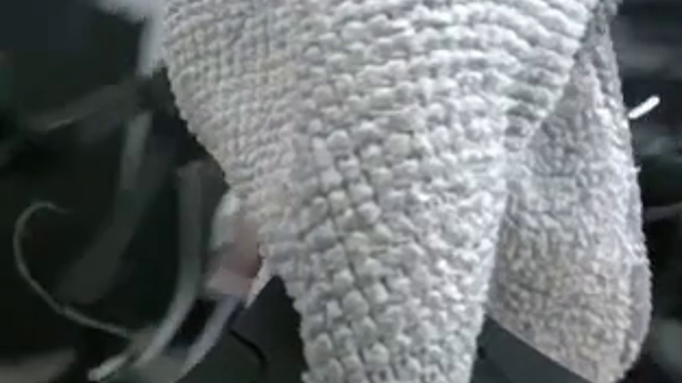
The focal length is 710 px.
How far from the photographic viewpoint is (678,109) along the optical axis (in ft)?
14.385

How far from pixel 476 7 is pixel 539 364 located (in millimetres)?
37

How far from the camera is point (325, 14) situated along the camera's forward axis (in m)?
0.076

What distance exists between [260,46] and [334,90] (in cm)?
2.3

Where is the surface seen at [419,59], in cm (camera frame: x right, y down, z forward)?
(0.8, -1.4, 7.4)

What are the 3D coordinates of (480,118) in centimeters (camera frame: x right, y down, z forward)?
(1.5, -0.8, 7.6)

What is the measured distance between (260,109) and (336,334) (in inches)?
1.40

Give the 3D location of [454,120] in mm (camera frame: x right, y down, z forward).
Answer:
(12, -7, 74)

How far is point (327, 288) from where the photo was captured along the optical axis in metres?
0.068

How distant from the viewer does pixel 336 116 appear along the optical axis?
0.073 metres

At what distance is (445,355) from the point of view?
0.069 meters

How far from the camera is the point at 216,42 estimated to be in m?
0.097

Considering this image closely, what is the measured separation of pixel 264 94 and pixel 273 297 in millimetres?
27

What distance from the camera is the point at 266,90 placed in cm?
9.2

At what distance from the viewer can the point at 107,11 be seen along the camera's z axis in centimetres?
334.5

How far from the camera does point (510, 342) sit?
7.4cm
